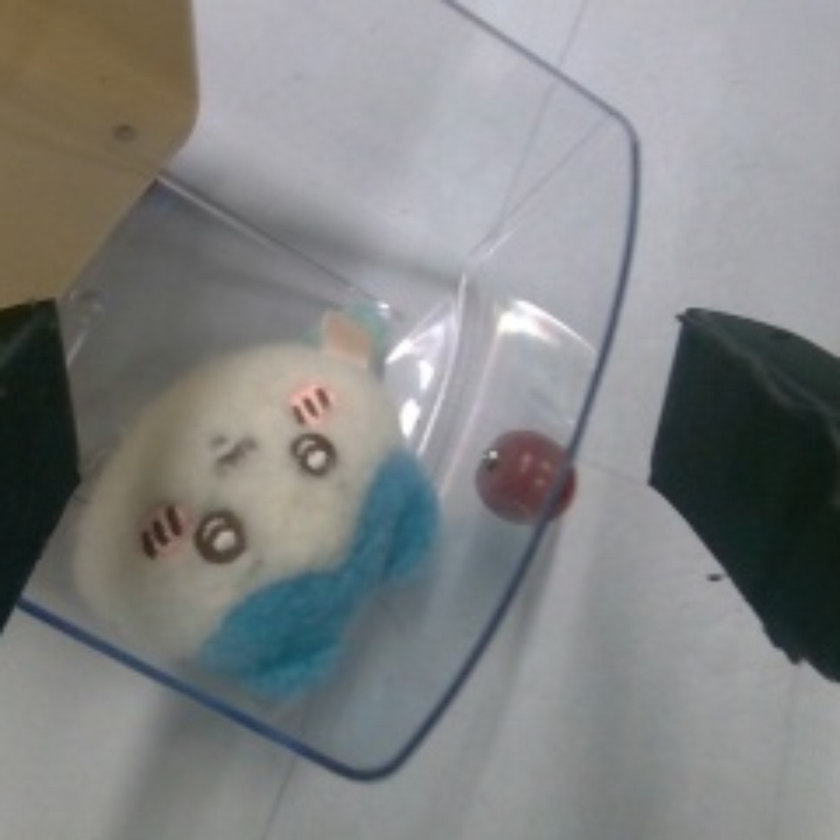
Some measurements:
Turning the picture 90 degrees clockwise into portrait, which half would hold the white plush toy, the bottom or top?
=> top
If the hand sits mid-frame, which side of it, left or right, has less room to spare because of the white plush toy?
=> left
